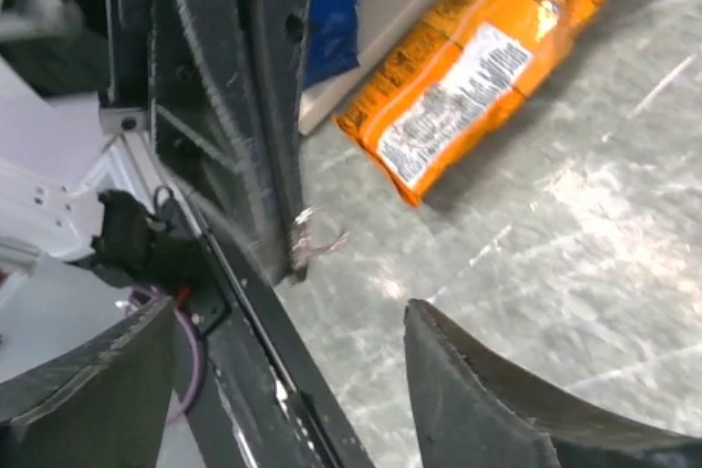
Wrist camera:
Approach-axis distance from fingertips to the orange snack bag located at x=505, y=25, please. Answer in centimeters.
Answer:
Close to 37.0 cm.
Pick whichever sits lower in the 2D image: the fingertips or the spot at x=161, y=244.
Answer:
In the 2D image, the fingertips appear lower than the spot at x=161, y=244.
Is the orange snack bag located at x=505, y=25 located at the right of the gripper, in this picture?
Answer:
Yes.
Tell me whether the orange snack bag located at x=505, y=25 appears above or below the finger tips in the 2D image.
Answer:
The orange snack bag located at x=505, y=25 appears above the finger tips in the 2D image.
